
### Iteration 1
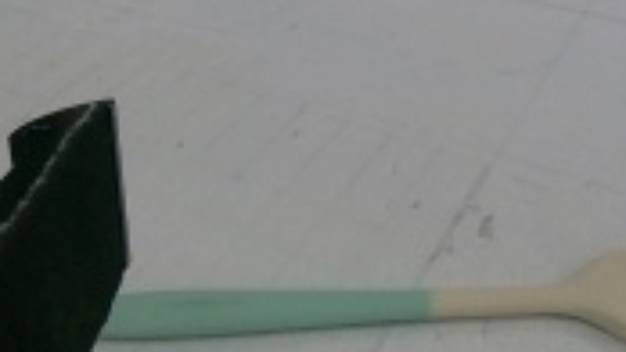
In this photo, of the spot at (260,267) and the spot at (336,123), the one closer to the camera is the spot at (260,267).
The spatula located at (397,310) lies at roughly twenty-three centimetres from the camera.

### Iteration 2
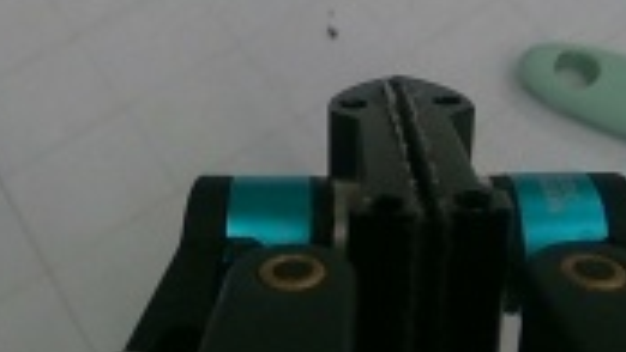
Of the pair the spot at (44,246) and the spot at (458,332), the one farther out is the spot at (44,246).
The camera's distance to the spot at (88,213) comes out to thirteen centimetres.

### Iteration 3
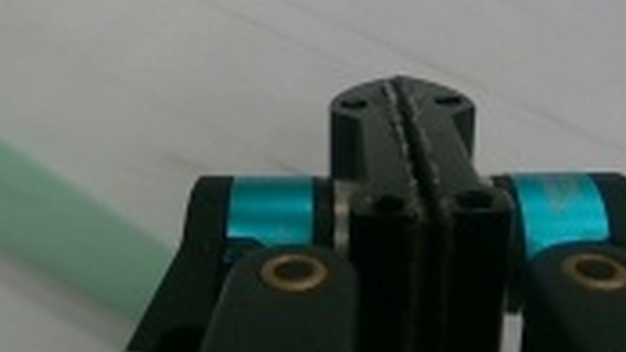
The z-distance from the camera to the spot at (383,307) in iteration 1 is twenty-three centimetres.
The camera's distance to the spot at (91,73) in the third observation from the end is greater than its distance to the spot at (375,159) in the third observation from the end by five centimetres.
